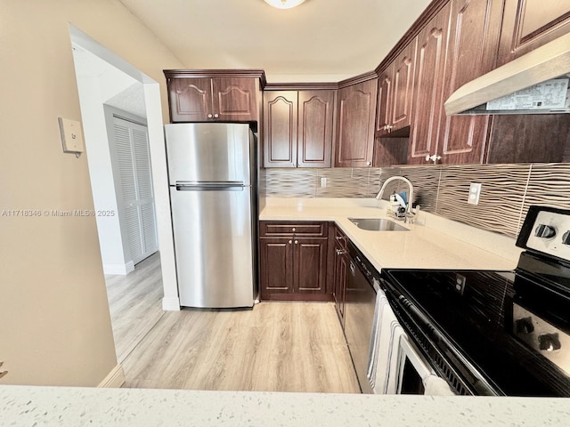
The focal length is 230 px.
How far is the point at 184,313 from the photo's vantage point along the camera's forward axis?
7.38ft

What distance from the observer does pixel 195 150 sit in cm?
198

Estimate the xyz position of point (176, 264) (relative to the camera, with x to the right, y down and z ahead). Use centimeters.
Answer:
(-102, 48, 221)

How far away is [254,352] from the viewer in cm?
176

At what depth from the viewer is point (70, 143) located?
3.79 ft

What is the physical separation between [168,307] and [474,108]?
8.76 feet

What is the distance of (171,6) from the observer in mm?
1554

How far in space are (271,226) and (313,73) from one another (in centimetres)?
179

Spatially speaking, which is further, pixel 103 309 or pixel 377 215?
pixel 377 215

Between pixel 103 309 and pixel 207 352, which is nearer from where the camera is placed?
pixel 103 309

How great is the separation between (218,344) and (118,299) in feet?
4.62

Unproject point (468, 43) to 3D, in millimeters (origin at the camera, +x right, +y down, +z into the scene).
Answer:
(796, -742, 1013)

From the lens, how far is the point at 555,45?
569 mm

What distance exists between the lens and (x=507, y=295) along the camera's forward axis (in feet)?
2.75

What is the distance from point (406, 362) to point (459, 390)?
0.25 metres

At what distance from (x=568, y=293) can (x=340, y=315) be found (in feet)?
4.75

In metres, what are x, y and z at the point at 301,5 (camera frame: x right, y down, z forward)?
(0.11, -1.38, 1.55)

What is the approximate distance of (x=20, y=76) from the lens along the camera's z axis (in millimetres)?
946

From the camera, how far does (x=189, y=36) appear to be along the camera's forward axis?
6.30 feet

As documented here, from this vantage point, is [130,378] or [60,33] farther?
[130,378]

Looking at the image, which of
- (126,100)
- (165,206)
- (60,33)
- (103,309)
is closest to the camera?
(60,33)

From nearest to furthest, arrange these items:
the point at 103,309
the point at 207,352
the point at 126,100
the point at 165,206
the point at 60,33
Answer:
the point at 60,33
the point at 103,309
the point at 207,352
the point at 165,206
the point at 126,100

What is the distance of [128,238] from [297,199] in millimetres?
2350
